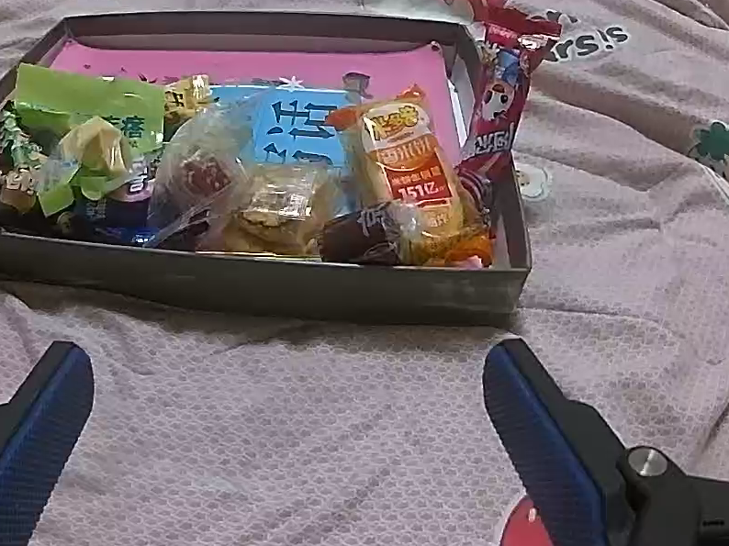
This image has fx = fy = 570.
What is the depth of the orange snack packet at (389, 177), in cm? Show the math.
Real size ≈ 4.0 cm
Edge pixels: (360, 189), (443, 158)
Apparent size = √((443 - 360)² + (189 - 158)²) = 89 px
Depth = focal length × real size / apparent size = 570 × 4.0 / 89 = 25.6 cm
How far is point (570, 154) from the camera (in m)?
0.30
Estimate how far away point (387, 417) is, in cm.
19.6
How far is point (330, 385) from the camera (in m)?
0.21
